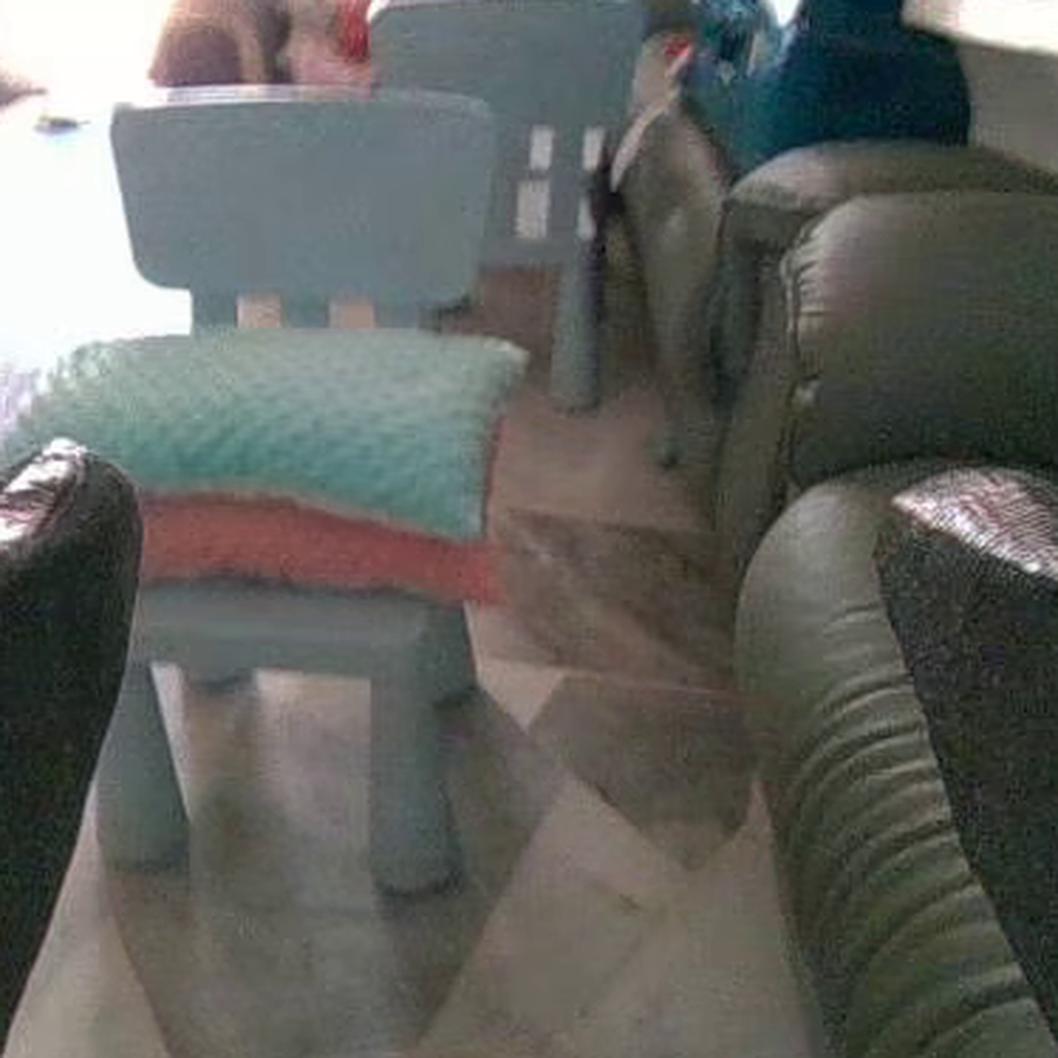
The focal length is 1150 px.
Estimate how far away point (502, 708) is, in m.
1.274
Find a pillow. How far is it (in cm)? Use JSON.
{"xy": [349, 422], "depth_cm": 91.5}
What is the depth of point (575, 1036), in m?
0.936
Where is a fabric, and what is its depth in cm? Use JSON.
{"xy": [199, 536], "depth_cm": 95.3}
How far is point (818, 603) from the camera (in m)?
0.763
